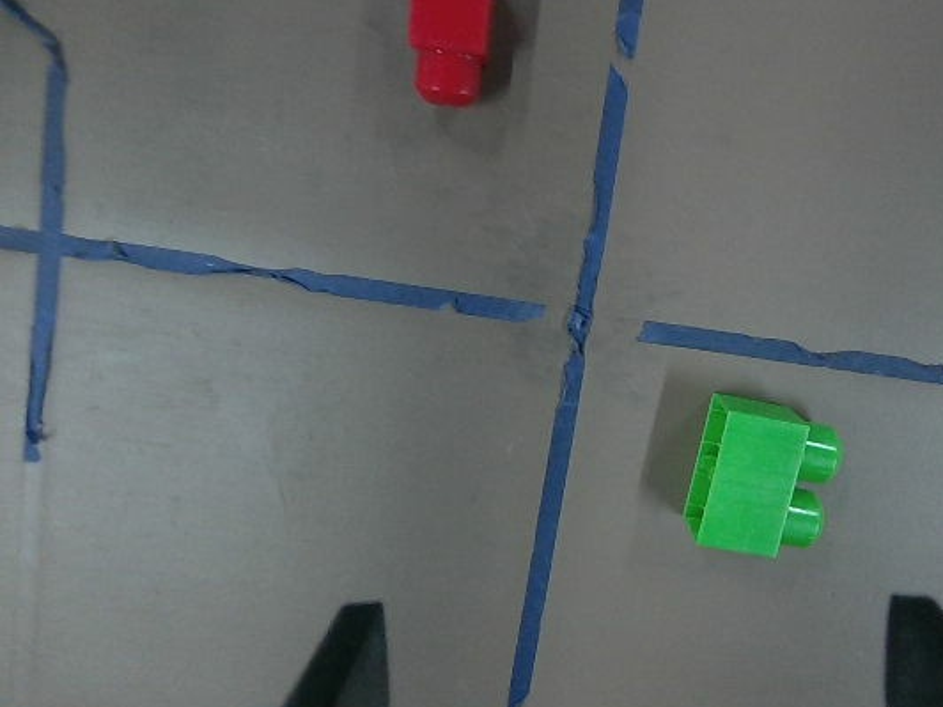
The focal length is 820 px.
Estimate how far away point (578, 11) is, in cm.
35.8
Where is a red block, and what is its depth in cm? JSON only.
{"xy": [451, 2], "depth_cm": 32.4}
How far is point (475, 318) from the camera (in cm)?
37.8
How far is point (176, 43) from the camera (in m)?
0.354
